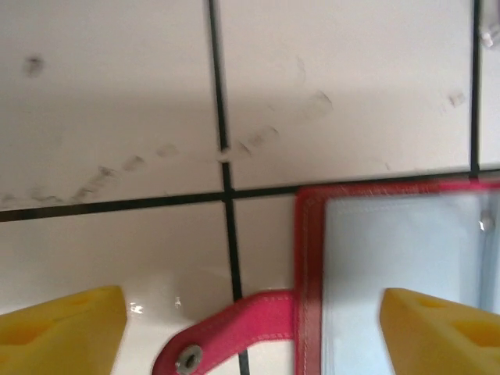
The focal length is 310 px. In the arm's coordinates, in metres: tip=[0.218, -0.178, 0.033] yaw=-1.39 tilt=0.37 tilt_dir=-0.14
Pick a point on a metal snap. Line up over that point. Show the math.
Metal snap: pixel (188, 362)
Going straight down, the gripper lands at: (244, 268)
Error right in the image ≈ -0.021 m
Error up in the image ≈ -0.025 m
Image right, in the arm's axes = (cos(yaw), sin(yaw)) = (cos(-1.39), sin(-1.39)) = (0.180, -0.984)
Image up, in the arm's axes = (-sin(yaw), cos(yaw)) = (0.984, 0.180)
Move = error right * image right + error up * image up = -0.021 * (0.180, -0.984) + (-0.025) * (0.984, 0.180) = (-0.028, 0.016) m
Goal = tip + move = (0.218, -0.178) + (-0.028, 0.016) = (0.190, -0.162) m
Distance to move = sqrt((-0.028)^2 + 0.016^2) = 0.032 m
Lined up already (within 0.02 m)? 0.032 >= 0.02, so no
